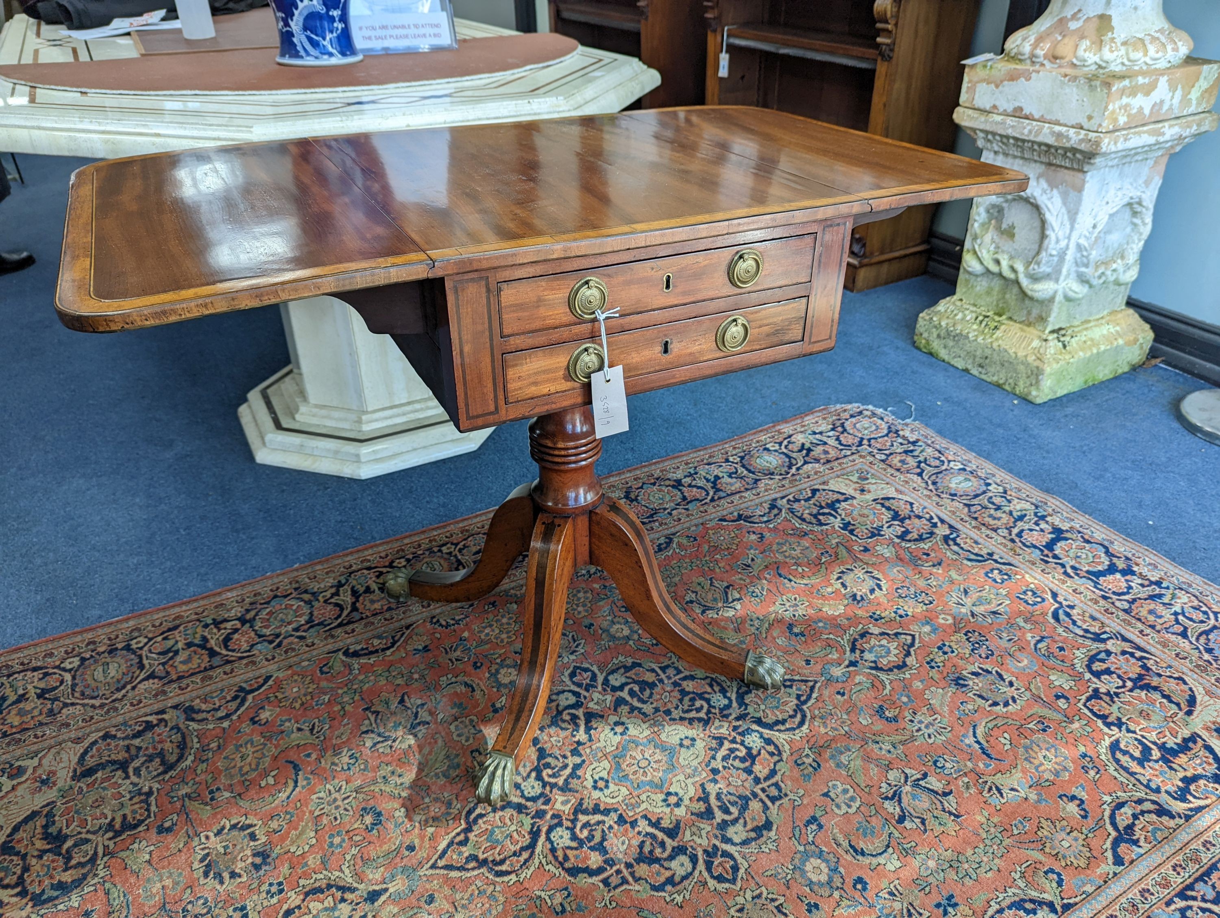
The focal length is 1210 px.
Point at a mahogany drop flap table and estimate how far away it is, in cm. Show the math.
Pixel: (525, 298)
Opposite edges: (64, 261), (1022, 188)
Size in the image = √((1022 - 64)² + (261 - 188)²) = 961 px
Physical size ≈ 96.8 cm
Distance = focal length × physical size / size in the image = 1210 × 96.8 / 961 = 121.9 cm
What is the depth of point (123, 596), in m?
1.742
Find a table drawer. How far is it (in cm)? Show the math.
Pixel: (653, 284)
Opposite edges: (502, 309), (811, 257)
Size in the image = √((811 - 502)² + (309 - 257)²) = 313 px
Physical size ≈ 31.1 cm
Distance = focal length × physical size / size in the image = 1210 × 31.1 / 313 = 120.2 cm
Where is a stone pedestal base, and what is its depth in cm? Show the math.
Pixel: (345, 401)
Opposite edges: (277, 374), (472, 450)
Size in the image = √((472 - 277)² + (450 - 374)²) = 209 px
Physical size ≈ 36.0 cm
Distance = focal length × physical size / size in the image = 1210 × 36.0 / 209 = 208.4 cm
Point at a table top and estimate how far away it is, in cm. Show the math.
Pixel: (459, 202)
Opposite edges: (64, 246), (1015, 173)
Size in the image = √((1015 - 64)² + (246 - 173)²) = 954 px
Physical size ≈ 95.0 cm
Distance = focal length × physical size / size in the image = 1210 × 95.0 / 954 = 120.5 cm
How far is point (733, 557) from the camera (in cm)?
180.4
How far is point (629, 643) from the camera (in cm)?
163.0
